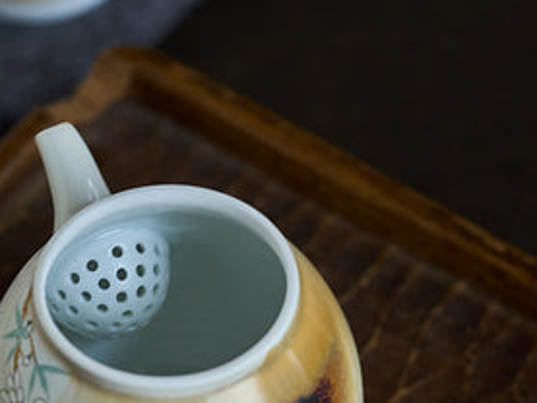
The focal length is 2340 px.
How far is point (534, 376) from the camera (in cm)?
58.9
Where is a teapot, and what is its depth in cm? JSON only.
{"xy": [169, 388], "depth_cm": 49.0}
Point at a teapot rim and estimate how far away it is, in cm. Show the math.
Position in the image: (150, 206)
Edge pixels: (33, 301), (299, 281)
Span in the image = sqrt((299 - 33)**2 + (301 - 281)**2) = 267 px
Actual span ~ 5.7 cm
Distance = focal length * actual span / span in the image = 2340 * 5.7 / 267 = 50.0 cm
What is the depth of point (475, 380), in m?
0.589
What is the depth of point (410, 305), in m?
0.603
